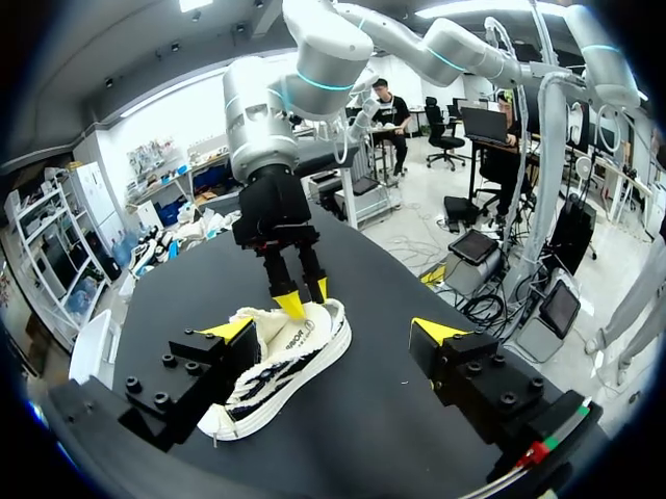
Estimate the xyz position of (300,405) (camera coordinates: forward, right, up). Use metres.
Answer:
(0.215, -0.043, -0.199)

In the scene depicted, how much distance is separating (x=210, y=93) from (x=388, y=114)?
3562 mm

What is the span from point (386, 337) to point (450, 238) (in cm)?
164.3

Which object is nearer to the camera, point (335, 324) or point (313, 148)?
point (335, 324)

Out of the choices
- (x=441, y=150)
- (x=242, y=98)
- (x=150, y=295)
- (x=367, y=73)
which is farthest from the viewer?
(x=441, y=150)

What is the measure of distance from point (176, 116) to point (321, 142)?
12.103ft

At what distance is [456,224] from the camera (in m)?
1.772

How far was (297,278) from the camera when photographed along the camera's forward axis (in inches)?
16.23

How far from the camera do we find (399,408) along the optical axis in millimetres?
193

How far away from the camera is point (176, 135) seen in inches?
123.95

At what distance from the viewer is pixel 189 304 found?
0.395 meters

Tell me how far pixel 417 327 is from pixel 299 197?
0.742ft

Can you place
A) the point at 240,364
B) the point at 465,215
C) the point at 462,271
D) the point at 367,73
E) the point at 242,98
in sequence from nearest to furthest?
the point at 240,364, the point at 242,98, the point at 462,271, the point at 367,73, the point at 465,215

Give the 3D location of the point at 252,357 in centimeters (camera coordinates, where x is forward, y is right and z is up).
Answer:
(9.8, -4.3, -5.9)

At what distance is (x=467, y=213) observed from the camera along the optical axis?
68.43 inches

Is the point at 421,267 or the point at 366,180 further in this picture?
the point at 366,180

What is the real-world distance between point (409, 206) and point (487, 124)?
48.26 inches

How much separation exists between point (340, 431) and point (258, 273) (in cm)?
34.3

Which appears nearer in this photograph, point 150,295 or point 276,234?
point 276,234

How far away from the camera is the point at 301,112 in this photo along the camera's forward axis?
279mm

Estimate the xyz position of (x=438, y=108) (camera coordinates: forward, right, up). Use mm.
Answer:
(2888, 1740, 2289)

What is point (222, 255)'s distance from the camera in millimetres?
533

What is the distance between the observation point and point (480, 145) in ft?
4.144
